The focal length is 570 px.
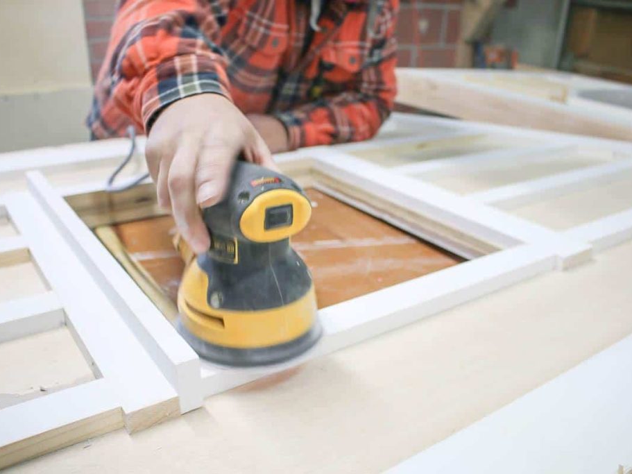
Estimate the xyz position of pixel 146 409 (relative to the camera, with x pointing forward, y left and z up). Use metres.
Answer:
(0.43, 0.13, -0.13)

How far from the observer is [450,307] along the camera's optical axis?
0.62 meters

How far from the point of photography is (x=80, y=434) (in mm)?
419

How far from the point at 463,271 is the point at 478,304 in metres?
0.05

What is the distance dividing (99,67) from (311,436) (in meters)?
2.14

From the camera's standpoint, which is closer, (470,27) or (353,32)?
(353,32)

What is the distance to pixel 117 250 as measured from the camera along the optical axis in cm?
77

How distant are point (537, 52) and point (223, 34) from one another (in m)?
2.44

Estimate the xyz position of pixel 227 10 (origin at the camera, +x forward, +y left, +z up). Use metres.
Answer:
(1.15, 0.18, 0.46)

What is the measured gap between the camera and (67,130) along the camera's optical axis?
84.2 inches

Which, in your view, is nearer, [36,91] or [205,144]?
[205,144]

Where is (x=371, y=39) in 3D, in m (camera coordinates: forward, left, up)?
(1.34, -0.13, 0.47)

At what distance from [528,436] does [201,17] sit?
82 centimetres

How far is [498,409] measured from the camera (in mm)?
462

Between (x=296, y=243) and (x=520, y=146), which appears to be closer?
(x=296, y=243)

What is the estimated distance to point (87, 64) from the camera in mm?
2063

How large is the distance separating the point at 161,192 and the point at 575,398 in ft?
1.37

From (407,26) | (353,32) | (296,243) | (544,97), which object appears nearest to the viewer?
(296,243)

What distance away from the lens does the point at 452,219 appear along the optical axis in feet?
2.74

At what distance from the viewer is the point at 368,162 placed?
1112 mm

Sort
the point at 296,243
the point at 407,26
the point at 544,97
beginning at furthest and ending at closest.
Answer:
the point at 407,26 > the point at 544,97 > the point at 296,243

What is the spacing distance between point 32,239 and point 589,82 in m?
1.97

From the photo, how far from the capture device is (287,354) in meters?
0.51
